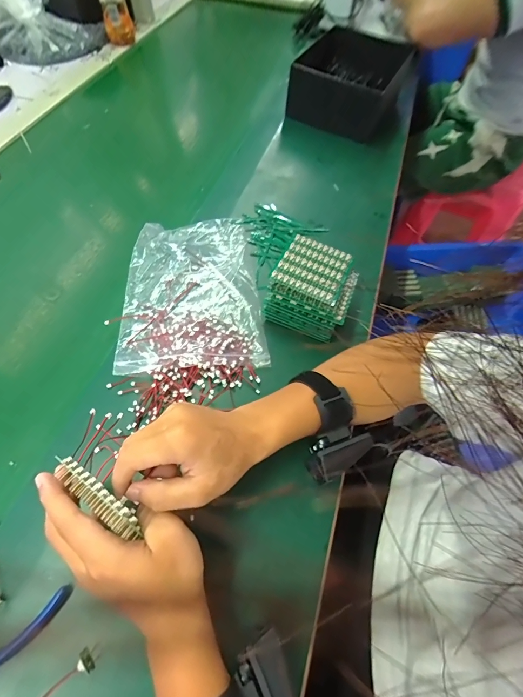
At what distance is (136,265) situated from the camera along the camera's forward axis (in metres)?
0.450

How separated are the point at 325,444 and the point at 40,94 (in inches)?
35.13

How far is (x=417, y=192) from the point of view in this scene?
112.8 centimetres

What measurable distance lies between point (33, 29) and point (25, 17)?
2.4 centimetres

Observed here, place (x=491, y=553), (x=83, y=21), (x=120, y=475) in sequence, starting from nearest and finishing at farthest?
1. (x=120, y=475)
2. (x=491, y=553)
3. (x=83, y=21)

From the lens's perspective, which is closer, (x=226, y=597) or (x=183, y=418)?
(x=183, y=418)

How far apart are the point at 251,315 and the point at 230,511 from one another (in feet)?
0.751

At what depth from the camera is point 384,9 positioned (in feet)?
2.846

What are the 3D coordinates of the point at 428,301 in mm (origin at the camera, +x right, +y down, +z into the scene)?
(471, -132, 928)

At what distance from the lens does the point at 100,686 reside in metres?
0.257

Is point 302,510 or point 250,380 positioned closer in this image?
point 302,510

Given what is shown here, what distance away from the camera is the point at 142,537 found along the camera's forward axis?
9.46 inches

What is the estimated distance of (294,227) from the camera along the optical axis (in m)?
0.517

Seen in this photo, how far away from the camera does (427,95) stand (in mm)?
1208

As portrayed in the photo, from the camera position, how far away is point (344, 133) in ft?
2.353

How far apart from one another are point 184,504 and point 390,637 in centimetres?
34.7

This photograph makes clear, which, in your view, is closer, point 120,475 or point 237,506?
point 120,475

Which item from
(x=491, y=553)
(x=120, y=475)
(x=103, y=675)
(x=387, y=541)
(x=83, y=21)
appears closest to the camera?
(x=120, y=475)

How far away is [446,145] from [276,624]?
4.252 feet

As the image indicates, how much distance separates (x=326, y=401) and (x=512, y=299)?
93.7 centimetres

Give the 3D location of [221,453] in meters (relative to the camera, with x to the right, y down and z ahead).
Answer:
(-0.031, 0.081, 0.254)

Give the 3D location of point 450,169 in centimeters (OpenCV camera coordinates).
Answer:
(60.5, -57.3, 105.6)

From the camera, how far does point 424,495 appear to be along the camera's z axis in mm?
461
